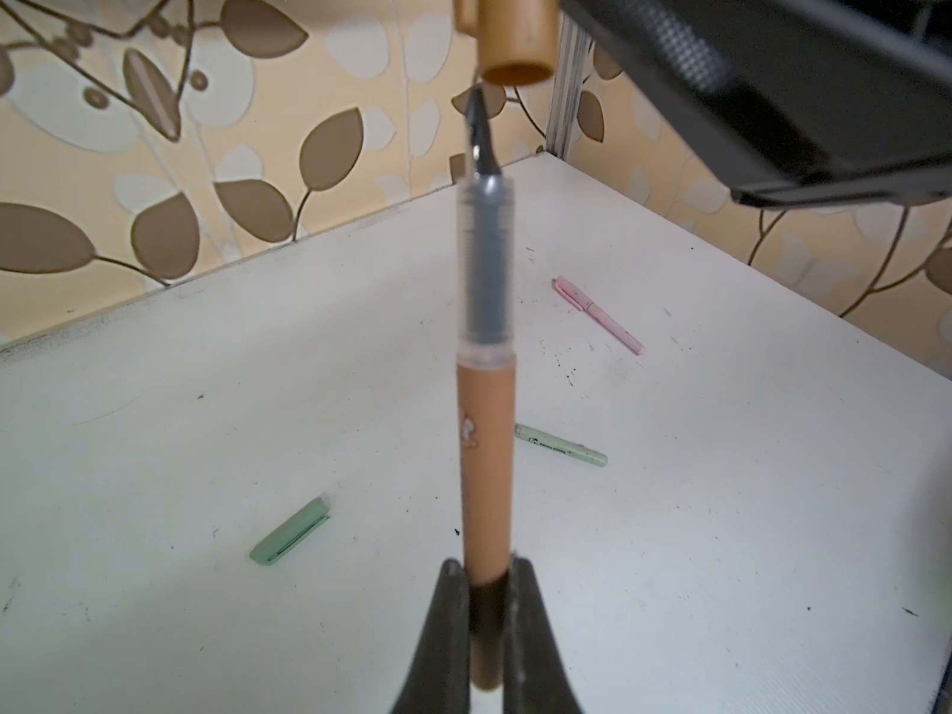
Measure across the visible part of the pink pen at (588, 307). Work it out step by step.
Physical size ≈ 13.6 cm
Edges: (555, 279), (642, 352)
Size in pixels = √((642 - 555)² + (352 - 279)²) = 114 px
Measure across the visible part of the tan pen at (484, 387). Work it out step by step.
Physical size ≈ 1.1 cm
Edges: (457, 387), (514, 387)
Size in pixels = 514 - 457 = 57 px
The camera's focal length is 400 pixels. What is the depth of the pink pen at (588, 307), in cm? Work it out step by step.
Distance = focal length × physical size / size in pixels = 400 × 13.6 / 114 = 47.7 cm
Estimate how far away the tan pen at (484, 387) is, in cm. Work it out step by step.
Distance = focal length × physical size / size in pixels = 400 × 1.1 / 57 = 7.7 cm
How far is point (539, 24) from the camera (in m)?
0.058
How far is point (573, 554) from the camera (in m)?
0.308
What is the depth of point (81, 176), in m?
0.399
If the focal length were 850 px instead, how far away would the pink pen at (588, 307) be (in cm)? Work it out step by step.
Distance = focal length × physical size / size in pixels = 850 × 13.6 / 114 = 101.4 cm
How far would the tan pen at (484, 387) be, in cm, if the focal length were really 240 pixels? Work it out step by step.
Distance = focal length × physical size / size in pixels = 240 × 1.1 / 57 = 4.6 cm
